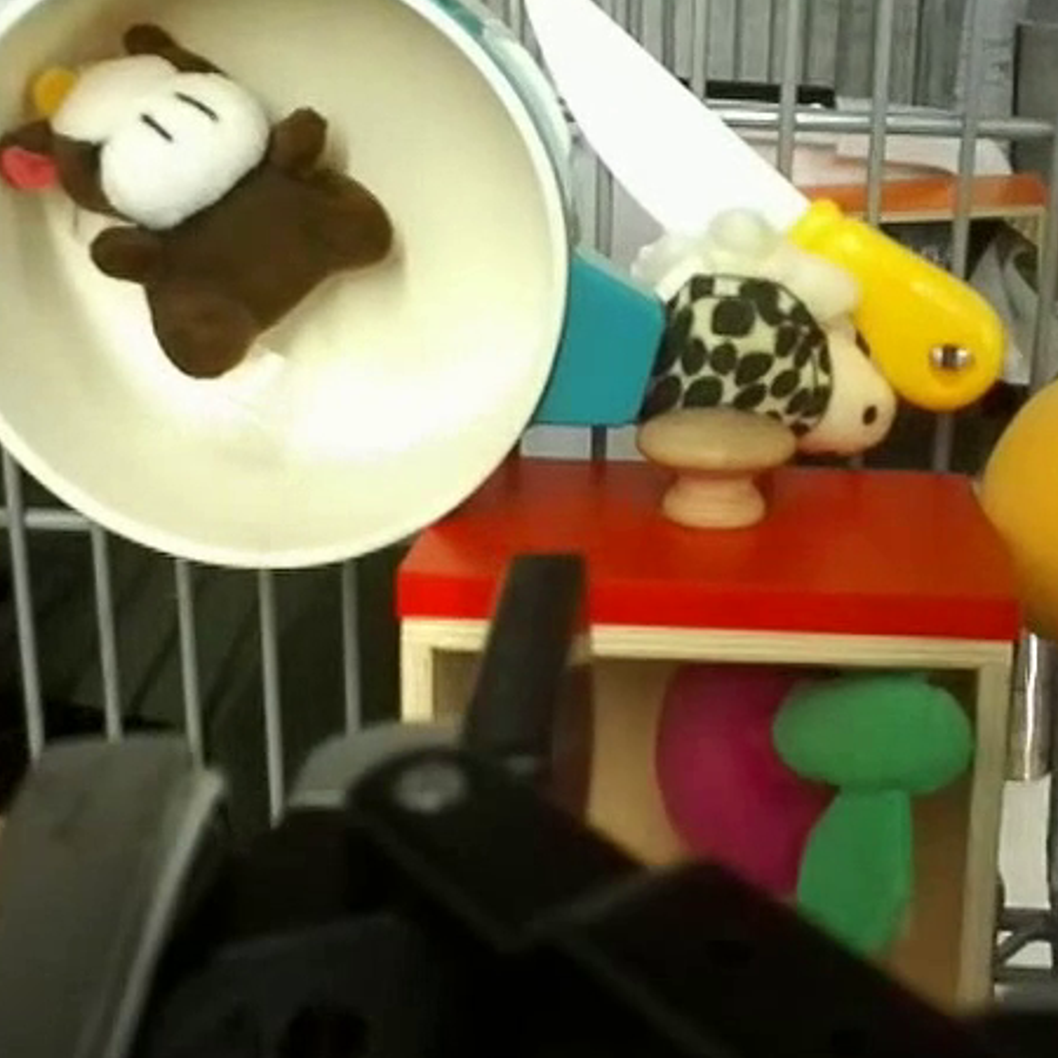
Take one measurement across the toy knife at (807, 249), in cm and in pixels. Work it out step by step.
Actual size ≈ 12.3 cm
Edges: (539, 44), (987, 387)
Size in the image = √((987 − 539)² + (387 − 44)²) = 564 px
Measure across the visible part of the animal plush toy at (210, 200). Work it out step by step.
Actual size ≈ 6.2 cm
Edges: (89, 66), (300, 300)
Size in the image = √((300 − 89)² + (300 − 66)²) = 315 px
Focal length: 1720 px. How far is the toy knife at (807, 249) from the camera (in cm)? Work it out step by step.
Depth = focal length × actual size / size in the image = 1720 × 12.3 / 564 = 37.5 cm
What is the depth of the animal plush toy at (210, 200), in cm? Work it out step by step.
Depth = focal length × actual size / size in the image = 1720 × 6.2 / 315 = 33.9 cm
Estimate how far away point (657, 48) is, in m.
1.00
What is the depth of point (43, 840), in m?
0.11
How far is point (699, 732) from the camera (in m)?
0.35
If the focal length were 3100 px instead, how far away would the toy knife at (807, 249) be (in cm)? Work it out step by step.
Depth = focal length × actual size / size in the image = 3100 × 12.3 / 564 = 67.6 cm
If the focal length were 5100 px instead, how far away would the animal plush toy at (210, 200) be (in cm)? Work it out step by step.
Depth = focal length × actual size / size in the image = 5100 × 6.2 / 315 = 100.4 cm
